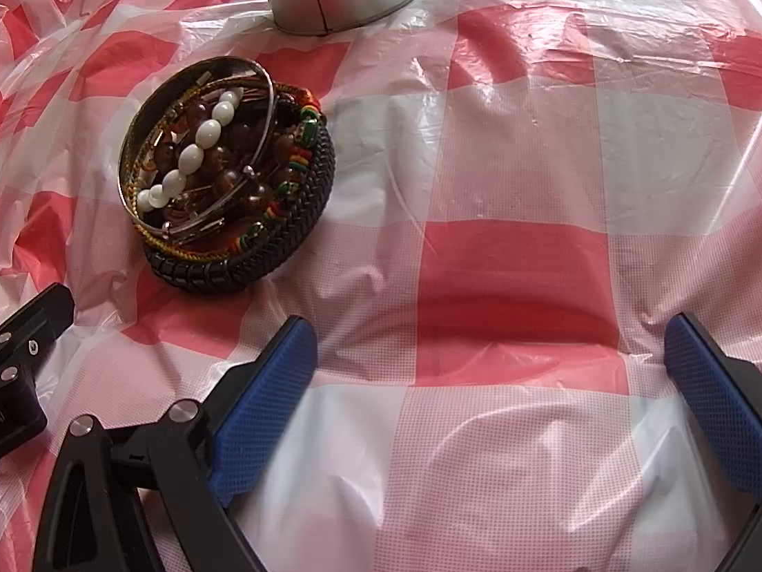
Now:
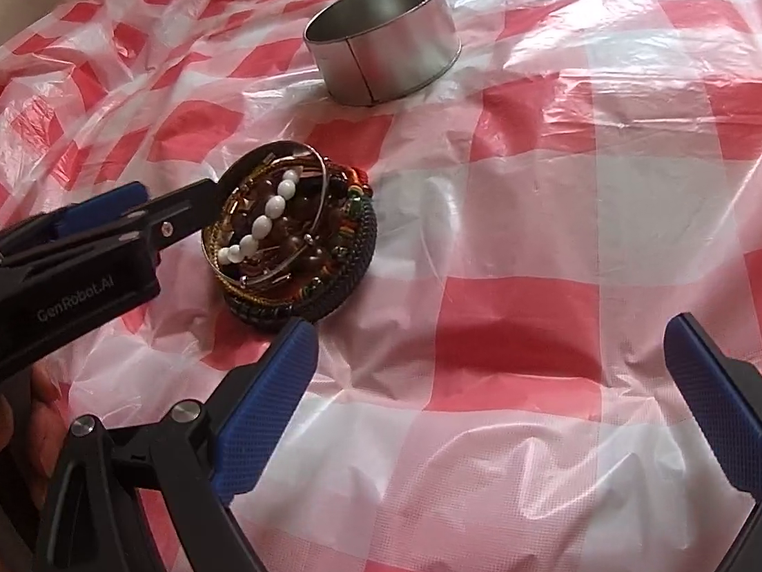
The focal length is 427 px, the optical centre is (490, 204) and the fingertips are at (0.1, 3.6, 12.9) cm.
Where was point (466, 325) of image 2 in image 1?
[454, 282]
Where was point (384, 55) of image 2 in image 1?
out of view
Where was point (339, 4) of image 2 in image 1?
out of view
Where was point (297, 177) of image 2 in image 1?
[237, 100]
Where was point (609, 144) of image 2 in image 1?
[609, 77]
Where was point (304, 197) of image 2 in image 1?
[244, 124]
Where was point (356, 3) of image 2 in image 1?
out of view
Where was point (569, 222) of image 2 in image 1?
[571, 158]
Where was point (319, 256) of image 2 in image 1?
[261, 196]
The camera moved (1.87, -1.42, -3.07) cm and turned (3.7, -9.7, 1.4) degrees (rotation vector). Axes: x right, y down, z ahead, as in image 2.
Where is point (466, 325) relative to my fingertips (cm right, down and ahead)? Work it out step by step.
Same point in image 1: (454, 282)
Lens distortion: small
Corrected for the turn = (454, 282) rotated by (-3.7, 9.7, -1.4) degrees = (529, 311)
Shift in x = 529 - 466 = 63 px
Pixels from centre = 529 - 490 = 39 px
Depth = (focal length * move right - pixels from centre * move ahead) / shift = (427 * 1.87 - 39 * (-3.07)) / 63 = (798.49 - (-119.73)) / 63 = 918.22 / 63 = 14.6 cm
Right of the camera ≈ -0.9 cm
Down from the camera ≈ 4.3 cm
Offset = (right, down, depth) - fingertips = (-0.9, 4.3, 14.6) - (0.1, 3.6, 12.9) = (-1.0, 0.7, 1.7) cm
Is that point where the fingertips would close? maybe
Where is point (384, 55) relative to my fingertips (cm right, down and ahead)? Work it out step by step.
Same point in image 1: out of view, so can't triangulate
Depth ≈ 23.4 cm
Right of the camera ≈ -6.3 cm
Down from the camera ≈ -8.7 cm
Offset = (right, down, depth) - fingertips = (-6.3, -8.7, 23.4) - (0.1, 3.6, 12.9) = (-6.4, -12.3, 10.5) cm
Is that point where the fingertips would close? no
